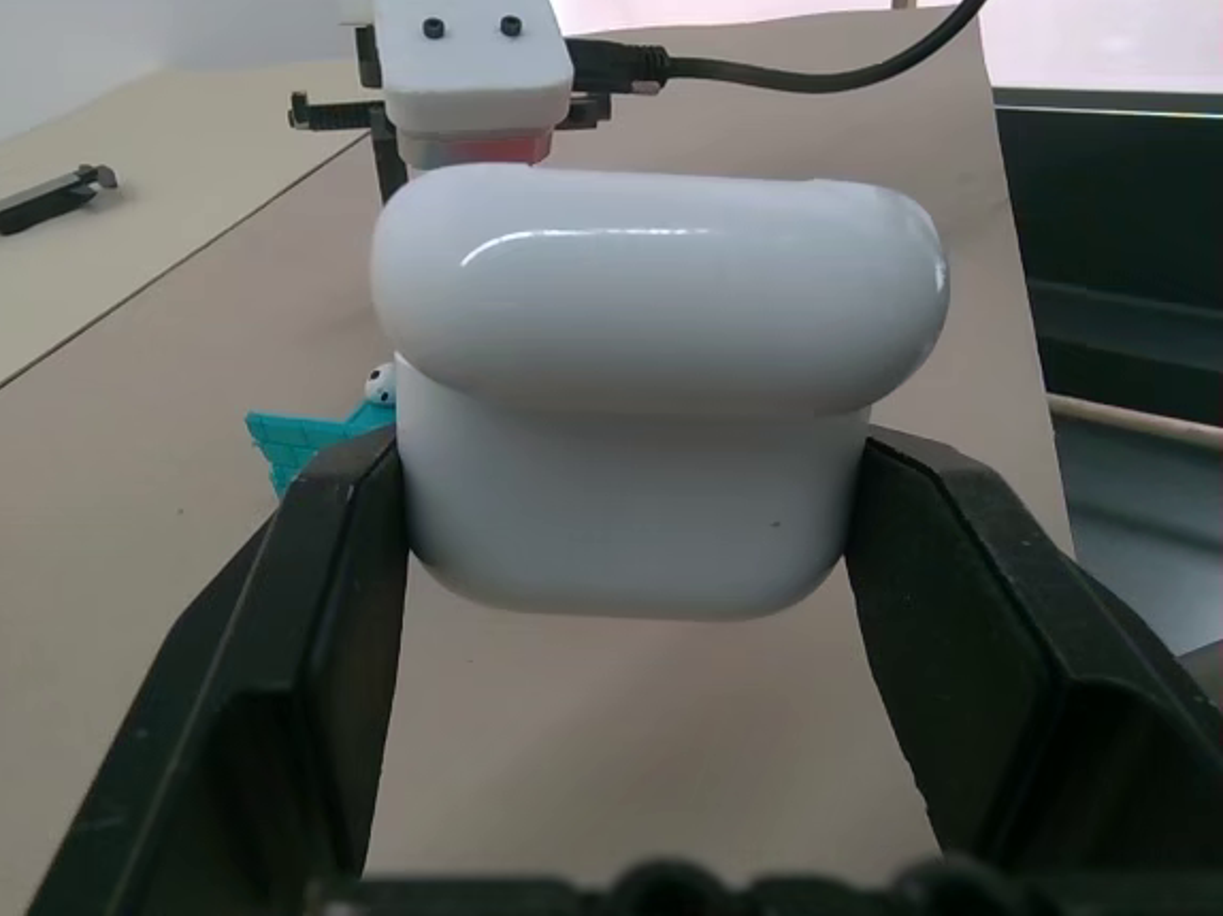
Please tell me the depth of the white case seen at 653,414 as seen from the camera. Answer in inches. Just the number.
3
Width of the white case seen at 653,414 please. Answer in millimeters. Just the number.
46
